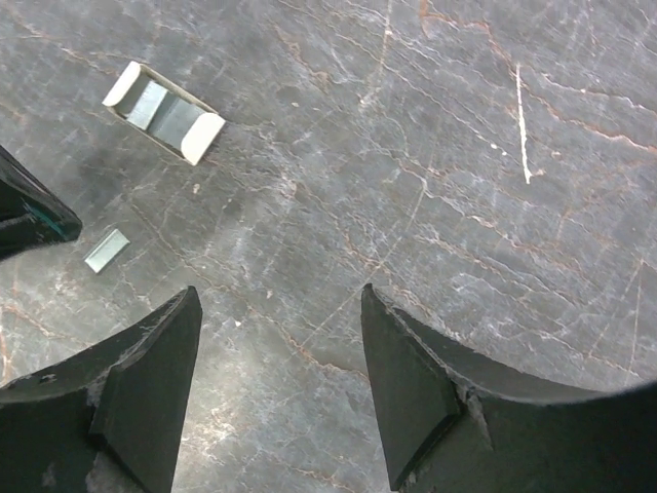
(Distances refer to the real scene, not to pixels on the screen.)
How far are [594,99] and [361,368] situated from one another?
0.20 metres

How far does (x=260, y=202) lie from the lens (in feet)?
0.82

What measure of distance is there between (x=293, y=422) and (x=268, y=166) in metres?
0.14

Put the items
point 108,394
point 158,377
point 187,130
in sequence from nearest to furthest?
point 108,394 → point 158,377 → point 187,130

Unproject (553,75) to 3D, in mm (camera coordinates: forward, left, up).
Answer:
(265, -127, 97)

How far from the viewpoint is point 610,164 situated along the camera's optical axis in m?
0.26

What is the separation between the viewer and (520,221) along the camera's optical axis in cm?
25.8

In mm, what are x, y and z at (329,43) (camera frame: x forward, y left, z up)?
(259, 0, 118)

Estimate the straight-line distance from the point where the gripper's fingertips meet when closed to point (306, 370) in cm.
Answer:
10.9

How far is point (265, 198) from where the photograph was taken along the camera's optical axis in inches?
9.83

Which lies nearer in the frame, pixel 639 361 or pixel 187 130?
pixel 187 130

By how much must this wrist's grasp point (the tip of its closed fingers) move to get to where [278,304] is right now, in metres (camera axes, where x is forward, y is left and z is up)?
(0.098, 0.012, -0.015)

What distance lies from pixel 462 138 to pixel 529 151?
0.04 meters

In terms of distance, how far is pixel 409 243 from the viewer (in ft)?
0.83

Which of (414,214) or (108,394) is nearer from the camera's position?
(108,394)

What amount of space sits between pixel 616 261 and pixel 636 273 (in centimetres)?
1.3

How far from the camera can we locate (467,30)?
0.26m

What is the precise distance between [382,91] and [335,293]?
118 mm

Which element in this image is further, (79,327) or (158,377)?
(79,327)

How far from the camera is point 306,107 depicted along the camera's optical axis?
255 millimetres

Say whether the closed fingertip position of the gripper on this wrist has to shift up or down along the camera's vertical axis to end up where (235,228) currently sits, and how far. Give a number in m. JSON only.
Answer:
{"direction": "up", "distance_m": 0.027}

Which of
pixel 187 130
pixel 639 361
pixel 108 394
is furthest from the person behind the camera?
pixel 639 361

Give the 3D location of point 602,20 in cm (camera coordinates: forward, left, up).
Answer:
(27.0, -15.5, 13.0)

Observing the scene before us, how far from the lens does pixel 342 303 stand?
0.815ft

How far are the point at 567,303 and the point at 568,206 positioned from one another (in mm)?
54

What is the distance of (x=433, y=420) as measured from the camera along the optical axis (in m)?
0.08

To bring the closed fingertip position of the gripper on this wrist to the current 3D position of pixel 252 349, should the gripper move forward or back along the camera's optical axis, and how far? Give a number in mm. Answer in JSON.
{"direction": "forward", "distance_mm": 95}
